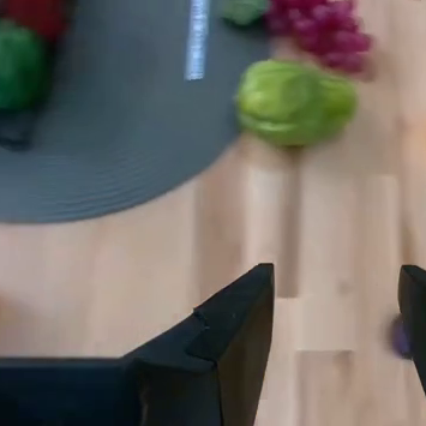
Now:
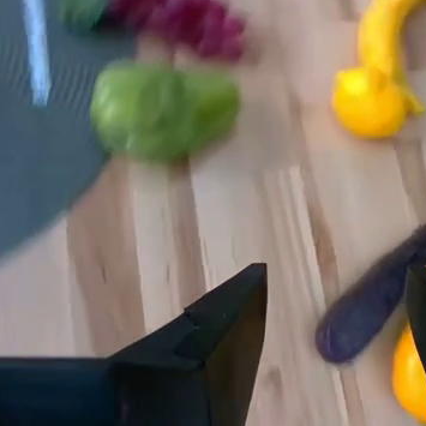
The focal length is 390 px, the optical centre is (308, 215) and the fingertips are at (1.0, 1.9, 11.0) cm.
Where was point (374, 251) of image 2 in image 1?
out of view
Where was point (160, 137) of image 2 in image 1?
[290, 126]
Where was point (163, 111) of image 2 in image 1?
[300, 105]
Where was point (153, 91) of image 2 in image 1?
[295, 86]
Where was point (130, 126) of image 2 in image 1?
[271, 112]
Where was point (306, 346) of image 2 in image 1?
[379, 337]
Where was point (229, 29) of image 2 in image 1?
[360, 44]
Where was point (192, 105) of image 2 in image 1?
[322, 104]
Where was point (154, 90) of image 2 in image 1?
[296, 86]
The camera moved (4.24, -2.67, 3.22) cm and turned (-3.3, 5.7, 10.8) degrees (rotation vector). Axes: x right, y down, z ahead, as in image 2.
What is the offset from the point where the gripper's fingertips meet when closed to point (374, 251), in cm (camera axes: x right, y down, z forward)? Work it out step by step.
Same point in image 1: out of view, so can't triangulate
Estimated depth ≈ 32.8 cm
Right of the camera = (x − centre x) × depth / focal length = (374 − 308) × 32.8 / 390 = 5.6 cm
Down from the camera = (y − centre y) × depth / focal length = (251 − 215) × 32.8 / 390 = 3.0 cm
From the fingertips = (right, down, depth) − fingertips = (5.6, 3.0, 32.8) − (1.0, 1.9, 11.0) = (4.6, 1.1, 21.8) cm
Would closing now pinch that exact spot? no
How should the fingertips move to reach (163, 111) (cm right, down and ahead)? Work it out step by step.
Same point in image 1: (300, 105)
Lens distortion: small
With the camera's turn undone = (300, 105) rotated by (3.3, -5.7, -10.8) degrees = (237, 87)
Shift in x = 237 − 163 = 74 px
Pixels from centre = 237 − 308 = -71 px
Depth = (focal length × move right − pixels from centre × move ahead) / shift = (390 × 4.24 − (-71) × 3.22) / 74 = (1653.6 − (-228.62)) / 74 = 1882.22 / 74 = 25.4 cm
Right of the camera = (x − centre x) × depth / focal length = (163 − 308) × 25.4 / 390 = -9.4 cm
Down from the camera = (y − centre y) × depth / focal length = (111 − 215) × 25.4 / 390 = -6.8 cm
From the fingertips = (right, down, depth) − fingertips = (-9.4, -6.8, 25.4) − (1.0, 1.9, 11.0) = (-10.4, -8.7, 14.4) cm
Would closing now pinch that exact spot? no
